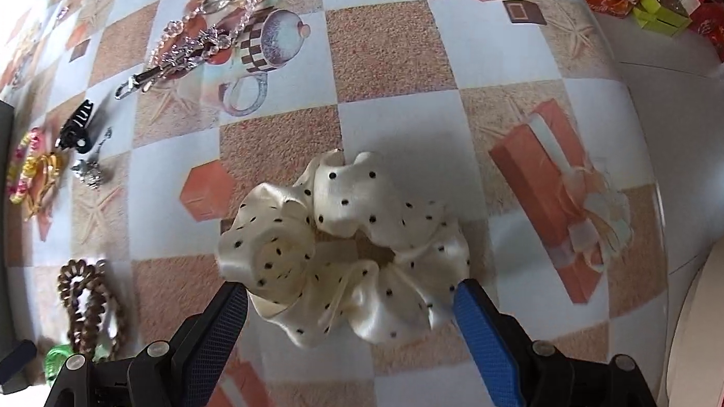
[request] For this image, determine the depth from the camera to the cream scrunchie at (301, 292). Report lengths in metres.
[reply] The depth is 0.12 metres.
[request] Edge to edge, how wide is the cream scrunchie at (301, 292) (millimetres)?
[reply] The cream scrunchie at (301, 292): about 92 millimetres.
